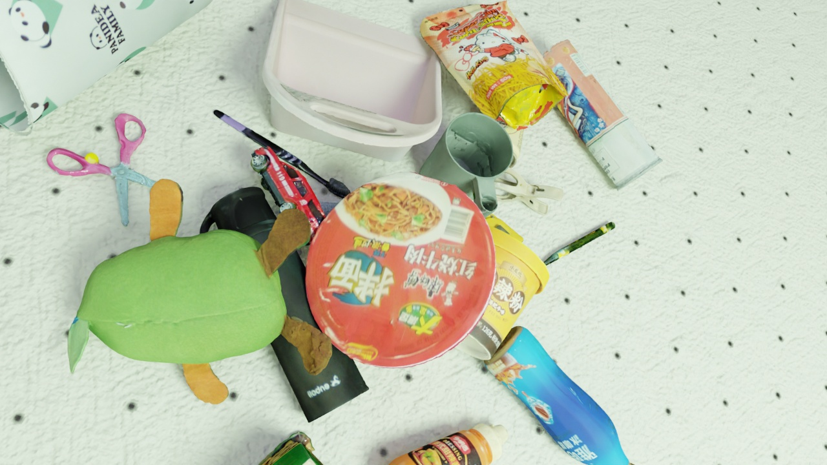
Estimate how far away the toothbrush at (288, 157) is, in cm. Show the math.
Edge pixels: (219, 110), (347, 195)
Actual span across the line of sight ≈ 17.9 cm
Span in the image = √((347 - 219)² + (195 - 110)²) = 154 px
Focal length ≈ 590 px
Distance = focal length · actual span / span in the image = 590 · 17.9 / 154 = 68.6 cm
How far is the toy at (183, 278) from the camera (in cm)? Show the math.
Edge pixels: (68, 337), (330, 339)
Actual span across the line of sight ≈ 24.0 cm
Span in the image = √((330 - 68)² + (339 - 337)²) = 262 px
Distance = focal length · actual span / span in the image = 590 · 24.0 / 262 = 54.0 cm
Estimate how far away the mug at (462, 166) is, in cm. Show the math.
Edge pixels: (493, 119), (451, 184)
Actual span across the line of sight ≈ 9.3 cm
Span in the image = √((493 - 451)² + (184 - 119)²) = 77 px
Distance = focal length · actual span / span in the image = 590 · 9.3 / 77 = 71.3 cm
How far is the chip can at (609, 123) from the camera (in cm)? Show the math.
Edge pixels: (545, 53), (640, 175)
Actual span across the line of sight ≈ 21.6 cm
Span in the image = √((640 - 545)² + (175 - 53)²) = 155 px
Distance = focal length · actual span / span in the image = 590 · 21.6 / 155 = 82.2 cm
